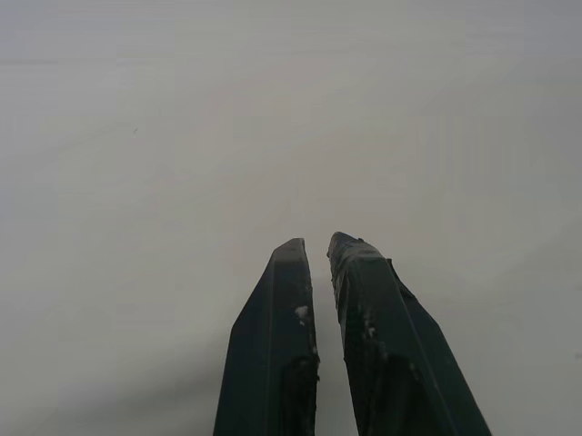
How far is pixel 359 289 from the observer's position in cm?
6.9

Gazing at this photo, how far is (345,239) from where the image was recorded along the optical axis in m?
0.09

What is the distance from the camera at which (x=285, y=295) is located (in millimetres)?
69

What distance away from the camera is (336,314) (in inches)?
4.24

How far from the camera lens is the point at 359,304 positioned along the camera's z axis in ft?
0.22

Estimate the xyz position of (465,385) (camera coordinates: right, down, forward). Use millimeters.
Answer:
(28, 27, 58)

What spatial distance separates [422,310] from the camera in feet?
0.22

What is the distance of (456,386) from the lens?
57 mm

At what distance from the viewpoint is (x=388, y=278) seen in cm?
7.2

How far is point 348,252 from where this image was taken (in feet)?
0.27
